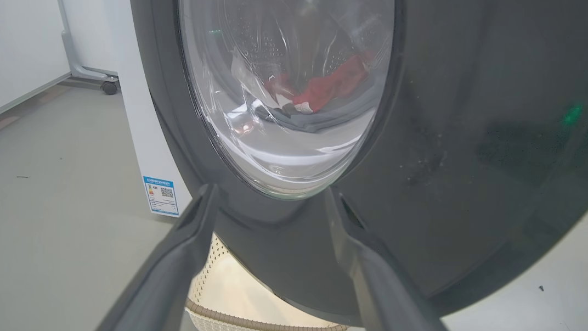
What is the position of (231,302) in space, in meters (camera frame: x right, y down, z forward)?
(-0.104, 0.229, 0.436)

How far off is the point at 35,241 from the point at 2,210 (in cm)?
11.2

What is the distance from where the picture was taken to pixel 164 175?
49.6cm

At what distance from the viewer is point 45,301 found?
374mm

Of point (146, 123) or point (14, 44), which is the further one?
point (14, 44)

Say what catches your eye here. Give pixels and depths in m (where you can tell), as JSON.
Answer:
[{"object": "glass bowl", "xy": [287, 65]}, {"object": "wheeled stand", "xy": [108, 85], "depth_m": 0.896}]

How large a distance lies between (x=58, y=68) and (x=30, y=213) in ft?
2.324

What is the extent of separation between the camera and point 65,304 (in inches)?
14.89

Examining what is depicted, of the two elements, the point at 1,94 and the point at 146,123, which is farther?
the point at 1,94

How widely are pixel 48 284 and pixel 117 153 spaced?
1.151ft

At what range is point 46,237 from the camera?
0.445 meters

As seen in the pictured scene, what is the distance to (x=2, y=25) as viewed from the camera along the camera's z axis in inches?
26.13

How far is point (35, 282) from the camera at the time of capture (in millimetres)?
386

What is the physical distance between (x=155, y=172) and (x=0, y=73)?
69.9cm

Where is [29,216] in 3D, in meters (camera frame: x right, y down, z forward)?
(-0.509, 0.099, 0.463)

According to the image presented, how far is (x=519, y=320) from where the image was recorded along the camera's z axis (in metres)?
0.525

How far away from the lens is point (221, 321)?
315 mm

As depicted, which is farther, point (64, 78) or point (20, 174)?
point (64, 78)
